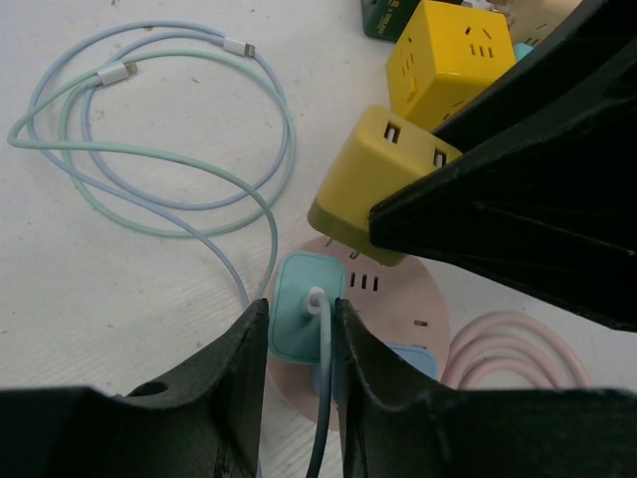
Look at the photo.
How far are the tips of the gripper jaws from the teal plug located at 295,331? [m] -> 0.010 m
How far does the TCP still need to travel forward to reach the level of the yellow cube located at 452,50? [m] -> 0.151 m
To grab the round pink socket, do I steer left or right? -> right
0.05 m forward along the gripper axis — would that still leave it short of the round pink socket? -> no
Operator question: is the yellow cube located at 452,50 to the gripper's left in this view? -> no
